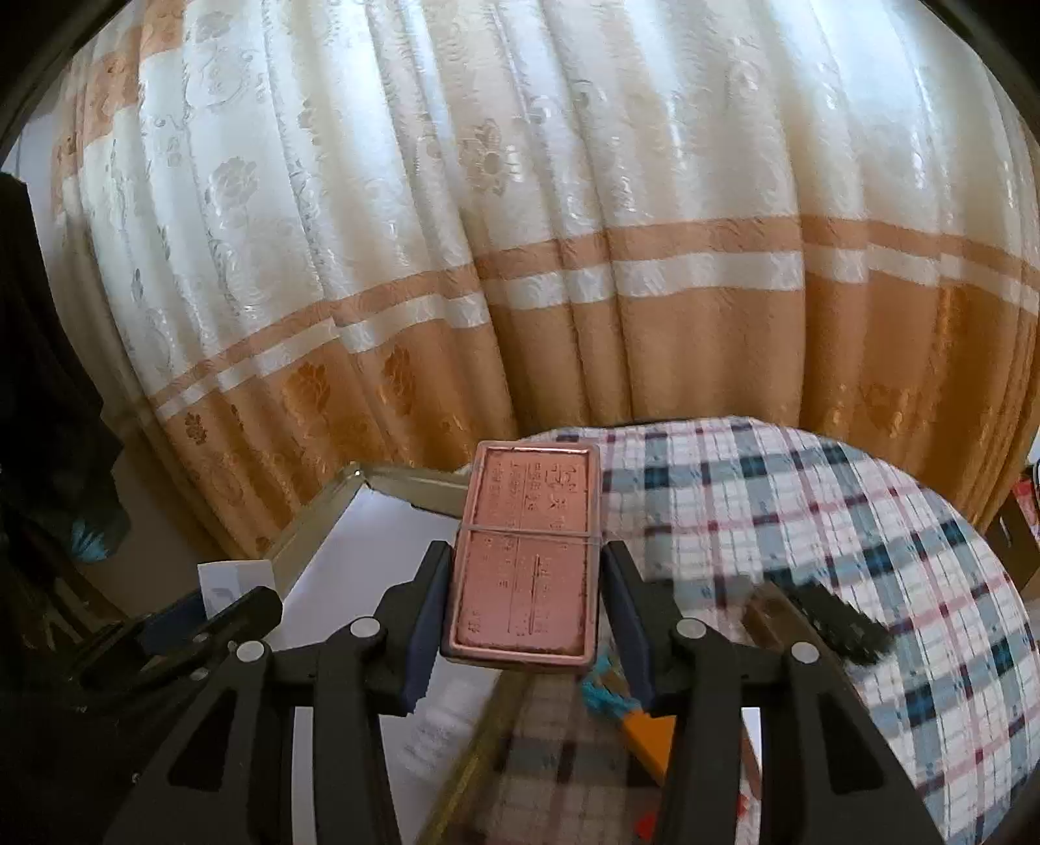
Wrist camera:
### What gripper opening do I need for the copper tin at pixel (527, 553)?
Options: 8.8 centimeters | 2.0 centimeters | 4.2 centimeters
4.2 centimeters

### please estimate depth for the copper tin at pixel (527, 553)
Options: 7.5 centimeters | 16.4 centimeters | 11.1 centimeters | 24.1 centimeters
11.1 centimeters

